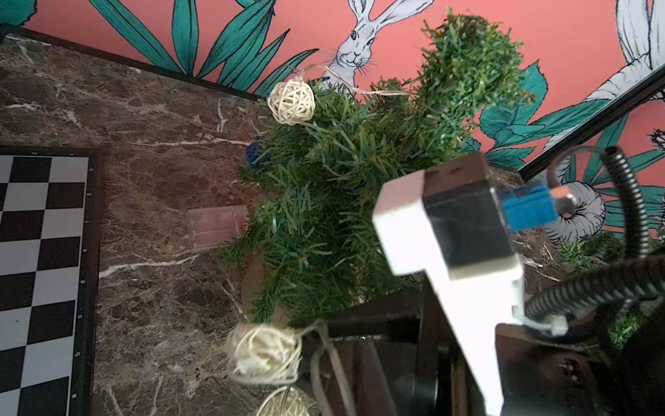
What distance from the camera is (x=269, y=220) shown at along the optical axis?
0.221 m

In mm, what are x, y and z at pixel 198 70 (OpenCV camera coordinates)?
(-239, -234, 588)

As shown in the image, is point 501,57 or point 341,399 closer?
point 341,399

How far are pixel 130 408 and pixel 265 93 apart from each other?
0.496 metres

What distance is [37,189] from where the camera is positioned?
14.84 inches

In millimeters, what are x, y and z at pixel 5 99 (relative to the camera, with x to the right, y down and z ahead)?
(-409, -130, 431)

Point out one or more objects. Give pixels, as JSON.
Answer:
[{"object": "clear box", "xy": [218, 226]}, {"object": "wire", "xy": [325, 376]}]

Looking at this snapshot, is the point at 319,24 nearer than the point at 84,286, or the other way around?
the point at 84,286

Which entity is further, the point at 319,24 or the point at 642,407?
the point at 319,24

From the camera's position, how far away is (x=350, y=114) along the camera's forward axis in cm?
22.4

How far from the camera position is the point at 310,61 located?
0.596 metres

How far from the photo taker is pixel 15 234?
1.156 feet

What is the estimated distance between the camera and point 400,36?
57.0 centimetres

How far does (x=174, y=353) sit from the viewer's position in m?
0.390

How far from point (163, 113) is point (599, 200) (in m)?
0.983

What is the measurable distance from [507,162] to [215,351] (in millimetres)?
888

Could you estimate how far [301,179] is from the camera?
0.230m

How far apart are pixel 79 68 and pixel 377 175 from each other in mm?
521
